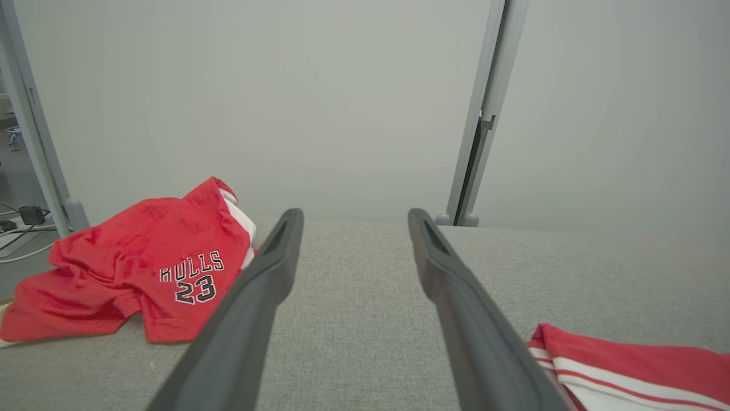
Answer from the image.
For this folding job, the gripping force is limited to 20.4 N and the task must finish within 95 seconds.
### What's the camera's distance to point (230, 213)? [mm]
Approximately 329 millimetres.

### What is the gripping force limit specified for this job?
The gripping force is limited to 20.4 N.

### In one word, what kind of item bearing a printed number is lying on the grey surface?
Garment

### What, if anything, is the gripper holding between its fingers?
The gripper is not holding anything between its fingers.

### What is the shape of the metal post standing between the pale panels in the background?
Long, narrow and straight

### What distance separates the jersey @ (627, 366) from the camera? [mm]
Depth: 200 millimetres.

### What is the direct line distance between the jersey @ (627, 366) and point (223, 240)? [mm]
Looks like 390 millimetres.

